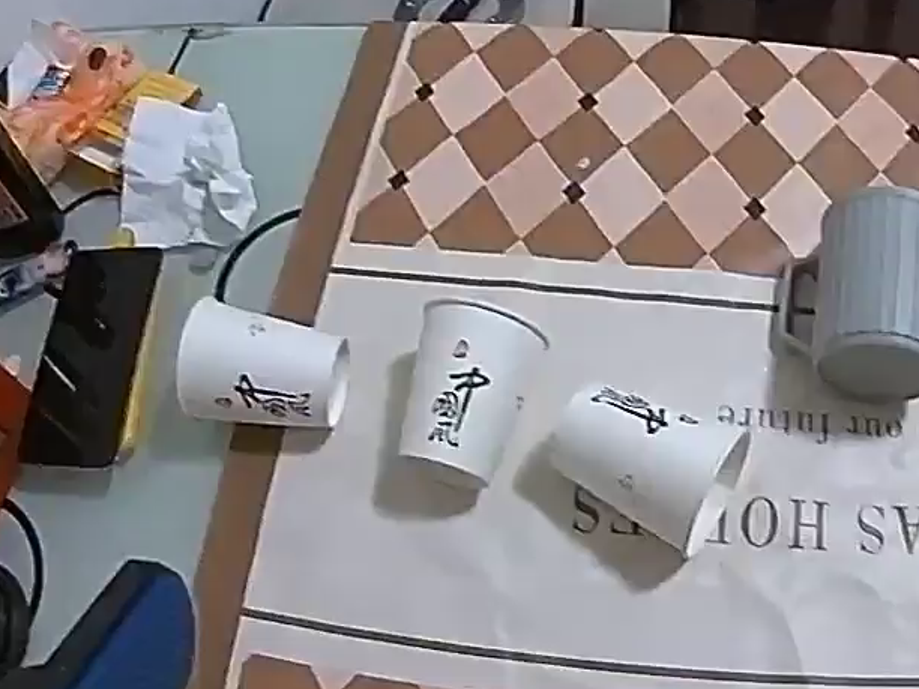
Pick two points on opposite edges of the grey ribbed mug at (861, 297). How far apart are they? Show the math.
Actual size ≈ 12.1 cm
Opposite edges: (857, 398), (867, 188)
Size in pixels = √((867 - 857)² + (398 - 188)²) = 210 px
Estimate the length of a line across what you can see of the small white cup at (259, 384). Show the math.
Actual size ≈ 6.1 cm
Opposite edges: (252, 423), (273, 317)
Size in pixels = √((273 - 252)² + (423 - 317)²) = 108 px
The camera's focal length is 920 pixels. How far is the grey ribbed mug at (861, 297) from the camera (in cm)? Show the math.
Distance = focal length × actual size / size in pixels = 920 × 12.1 / 210 = 53.0 cm
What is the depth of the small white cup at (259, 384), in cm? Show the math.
Distance = focal length × actual size / size in pixels = 920 × 6.1 / 108 = 52.0 cm
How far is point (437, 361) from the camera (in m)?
0.482
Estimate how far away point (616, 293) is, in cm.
57.1
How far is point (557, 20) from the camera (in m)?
1.137
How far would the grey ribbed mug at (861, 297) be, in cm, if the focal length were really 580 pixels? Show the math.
Distance = focal length × actual size / size in pixels = 580 × 12.1 / 210 = 33.4 cm
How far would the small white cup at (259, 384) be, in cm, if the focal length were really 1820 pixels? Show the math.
Distance = focal length × actual size / size in pixels = 1820 × 6.1 / 108 = 102.8 cm
